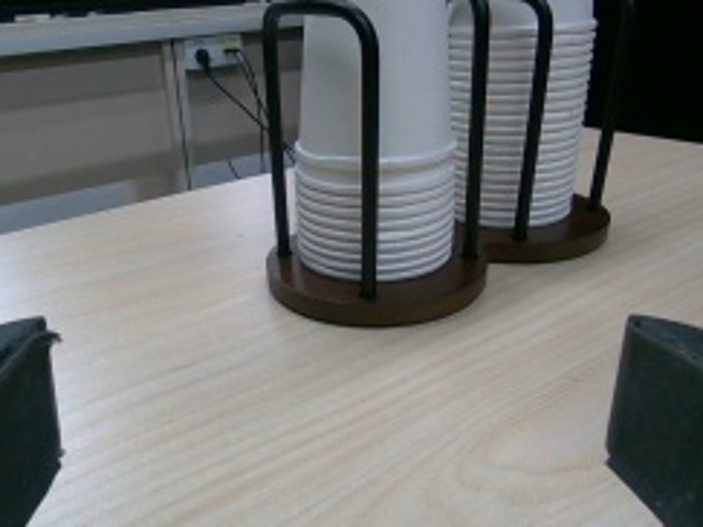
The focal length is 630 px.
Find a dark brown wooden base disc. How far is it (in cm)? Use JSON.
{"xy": [412, 302], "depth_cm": 26.7}
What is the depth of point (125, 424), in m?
0.220
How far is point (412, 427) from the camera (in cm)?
21.0
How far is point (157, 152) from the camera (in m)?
1.724
